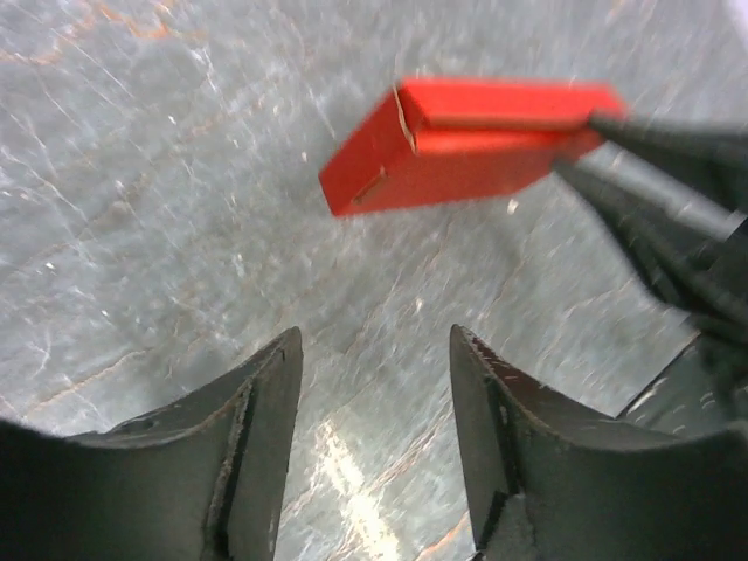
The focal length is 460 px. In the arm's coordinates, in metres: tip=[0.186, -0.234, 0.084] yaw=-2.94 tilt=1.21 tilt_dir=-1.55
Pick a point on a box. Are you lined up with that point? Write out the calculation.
Box: pixel (442, 140)
Where the gripper would land if lowered straight down: (306, 365)
Offset right in the picture ~ 0.024 m
Offset up in the picture ~ 0.076 m
Picture right, in the arm's axes = (cos(yaw), sin(yaw)) = (cos(-2.94), sin(-2.94)) = (-0.980, -0.200)
Picture up, in the arm's axes = (-sin(yaw), cos(yaw)) = (0.200, -0.980)
Move = offset right * picture right + offset up * picture up = 0.024 * (-0.980, -0.200) + 0.076 * (0.200, -0.980) = (-0.008, -0.079) m
New position = tip + move = (0.186, -0.234) + (-0.008, -0.079) = (0.178, -0.313) m
Length of the move = sqrt((-0.008)**2 + (-0.079)**2) = 0.079 m
Lined up (within 0.02 m)? 0.079 >= 0.02, so no
